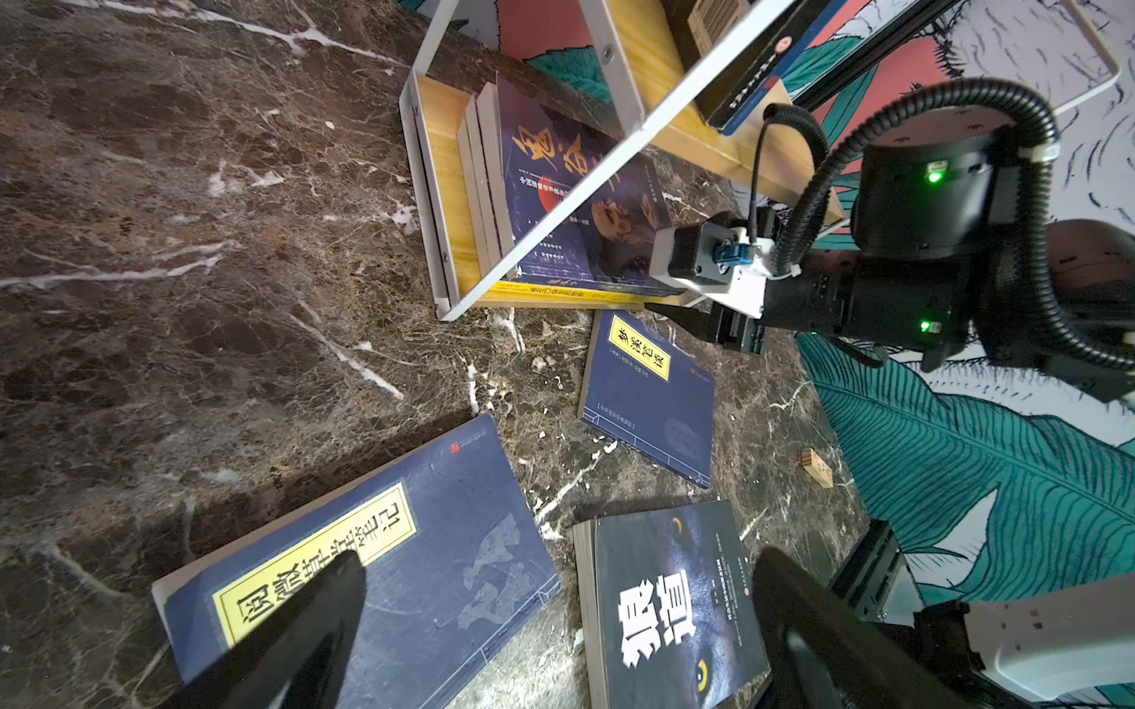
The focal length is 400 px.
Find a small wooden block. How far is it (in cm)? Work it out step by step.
Position in the image: (817, 468)
Edge pixels: (800, 451), (833, 485)
Size in pixels = √((833 − 800)² + (485 − 451)²) = 47 px
Physical size ≈ 7.6 cm
Depth = focal length × physical size / size in pixels = 400 × 7.6 / 47 = 64.7 cm
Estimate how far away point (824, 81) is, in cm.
73.7
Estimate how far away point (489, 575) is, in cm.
26.7
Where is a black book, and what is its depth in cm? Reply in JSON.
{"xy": [671, 633], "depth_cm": 32.7}
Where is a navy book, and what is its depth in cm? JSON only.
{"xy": [648, 392], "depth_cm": 42.4}
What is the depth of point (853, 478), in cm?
75.9
